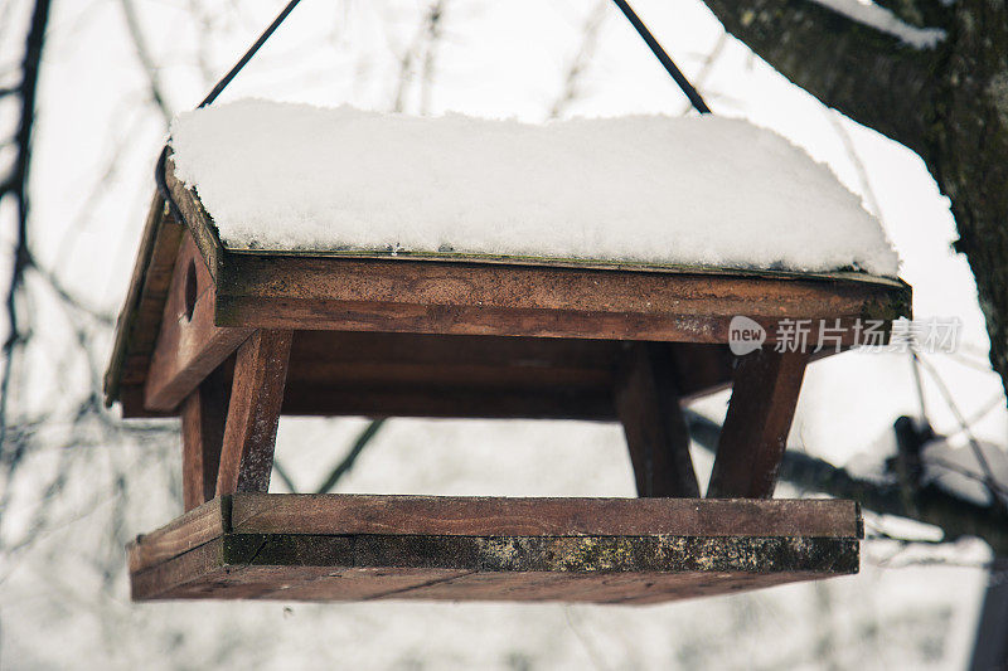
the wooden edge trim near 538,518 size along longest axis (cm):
27
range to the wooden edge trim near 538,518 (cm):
62
